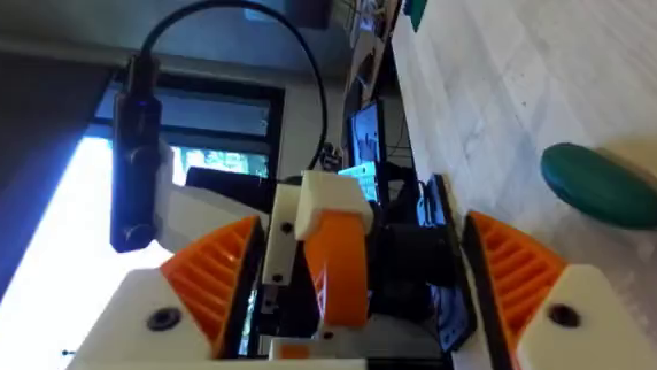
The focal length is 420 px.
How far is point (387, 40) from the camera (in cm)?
129.0
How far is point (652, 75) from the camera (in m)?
0.224
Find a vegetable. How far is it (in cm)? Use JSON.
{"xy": [608, 184], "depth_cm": 21.5}
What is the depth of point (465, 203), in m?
0.436
